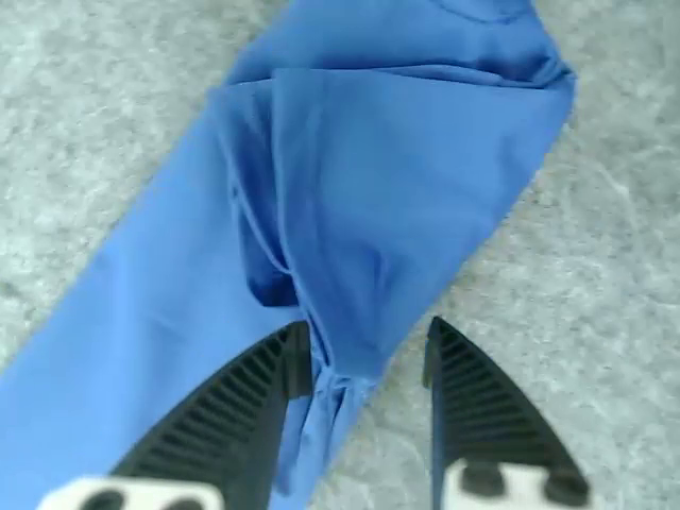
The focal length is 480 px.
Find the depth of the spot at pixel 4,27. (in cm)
about 19.2 centimetres
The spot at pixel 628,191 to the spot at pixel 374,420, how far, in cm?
about 14.4 centimetres
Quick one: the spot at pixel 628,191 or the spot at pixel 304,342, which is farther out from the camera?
the spot at pixel 628,191
